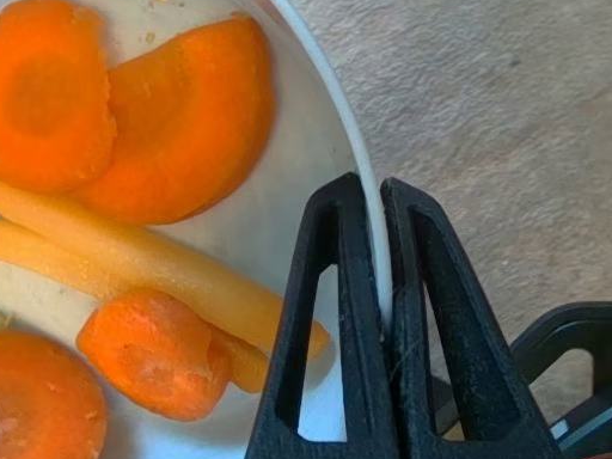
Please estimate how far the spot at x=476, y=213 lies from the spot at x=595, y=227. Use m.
About 0.118m
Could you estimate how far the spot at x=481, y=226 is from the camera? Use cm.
About 75.7cm
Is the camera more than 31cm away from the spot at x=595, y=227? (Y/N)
Y
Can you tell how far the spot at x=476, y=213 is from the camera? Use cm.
About 75.7cm
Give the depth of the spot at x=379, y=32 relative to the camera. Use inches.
About 29.0in
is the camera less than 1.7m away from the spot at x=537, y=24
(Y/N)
Y
